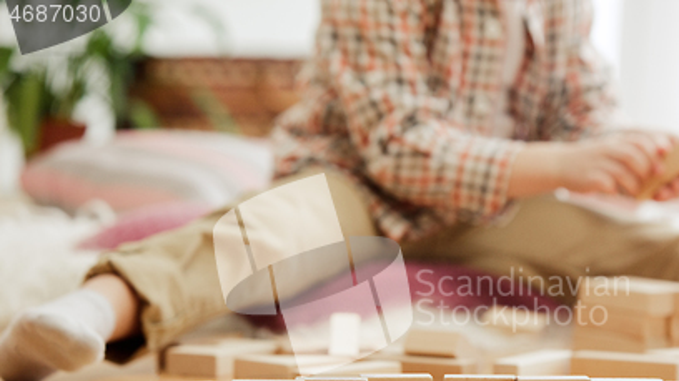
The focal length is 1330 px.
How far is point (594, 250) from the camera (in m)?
1.258
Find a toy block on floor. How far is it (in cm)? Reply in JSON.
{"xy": [631, 366], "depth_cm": 93.2}
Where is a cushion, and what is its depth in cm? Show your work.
Position in the image: (150, 170)
Edges: (20, 180), (270, 163)
Size in the image = √((270 − 20)² + (180 − 163)²) = 251 px
True size ≈ 34.1 cm
Distance = focal length × true size ÷ size in the image = 1330 × 34.1 ÷ 251 = 180.7 cm
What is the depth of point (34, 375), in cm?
93.4
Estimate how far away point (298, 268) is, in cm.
107.1
